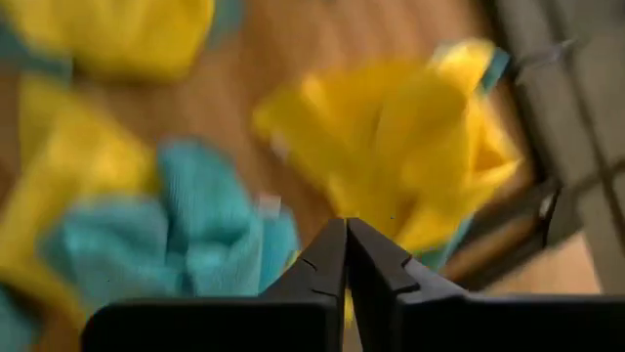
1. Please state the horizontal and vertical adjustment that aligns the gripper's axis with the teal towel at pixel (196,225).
Aligning the claw with the teal towel at pixel (196,225) in the tool frame takes 10.1 cm left and 5.9 cm down.
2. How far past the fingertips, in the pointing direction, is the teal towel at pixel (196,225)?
The remaining forward travel before the fingers are even with the teal towel at pixel (196,225) is 10.8 cm.
